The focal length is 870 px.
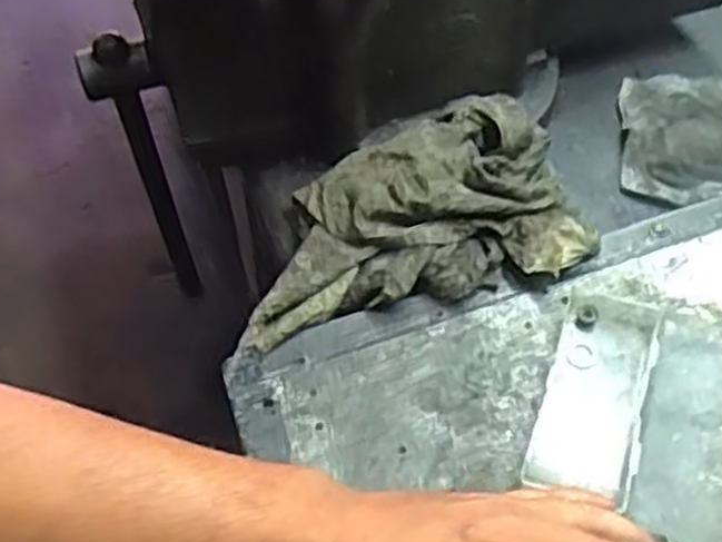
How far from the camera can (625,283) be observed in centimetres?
67.4

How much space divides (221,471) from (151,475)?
32 mm

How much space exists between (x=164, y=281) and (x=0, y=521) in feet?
4.769

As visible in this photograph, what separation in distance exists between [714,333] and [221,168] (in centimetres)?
44.2

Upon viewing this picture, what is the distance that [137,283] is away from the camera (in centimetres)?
180.9

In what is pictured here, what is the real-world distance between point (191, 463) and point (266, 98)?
0.393 m

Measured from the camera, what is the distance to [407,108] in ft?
2.549

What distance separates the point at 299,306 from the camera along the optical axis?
675mm

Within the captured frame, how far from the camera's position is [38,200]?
1.833m

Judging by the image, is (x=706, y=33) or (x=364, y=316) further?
(x=706, y=33)

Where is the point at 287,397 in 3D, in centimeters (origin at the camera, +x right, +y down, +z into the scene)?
(-5.1, 9.0, 63.3)

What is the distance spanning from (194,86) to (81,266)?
1.187 metres

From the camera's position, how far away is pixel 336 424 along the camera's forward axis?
618mm

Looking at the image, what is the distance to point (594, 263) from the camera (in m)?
0.690

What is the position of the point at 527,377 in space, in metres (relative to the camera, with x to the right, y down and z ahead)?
(0.123, 0.077, 0.633)

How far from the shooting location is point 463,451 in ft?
1.982

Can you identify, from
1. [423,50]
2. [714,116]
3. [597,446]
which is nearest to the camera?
[597,446]

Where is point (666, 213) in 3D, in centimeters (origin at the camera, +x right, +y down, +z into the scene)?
(26.1, -5.0, 72.5)

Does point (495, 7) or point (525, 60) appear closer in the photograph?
point (495, 7)

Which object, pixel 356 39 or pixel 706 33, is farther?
pixel 706 33

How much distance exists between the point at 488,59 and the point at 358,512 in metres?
0.470

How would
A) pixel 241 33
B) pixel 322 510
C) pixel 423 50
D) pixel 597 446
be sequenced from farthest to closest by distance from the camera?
pixel 423 50 > pixel 241 33 > pixel 597 446 > pixel 322 510

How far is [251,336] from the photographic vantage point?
2.193ft
